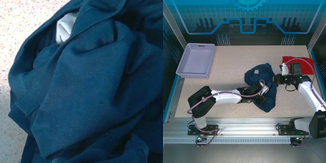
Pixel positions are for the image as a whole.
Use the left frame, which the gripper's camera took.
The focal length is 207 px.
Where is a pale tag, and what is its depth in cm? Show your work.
Location: (65, 28)
Opposite edges: (58, 44), (69, 13)
Apparent size = √((69 - 58)² + (44 - 13)²) = 33 px
True size ≈ 4.1 cm
Distance = focal length · true size / apparent size = 207 · 4.1 / 33 = 25.7 cm
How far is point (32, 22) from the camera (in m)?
0.345
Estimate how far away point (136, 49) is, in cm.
18.4
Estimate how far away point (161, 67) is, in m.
0.188
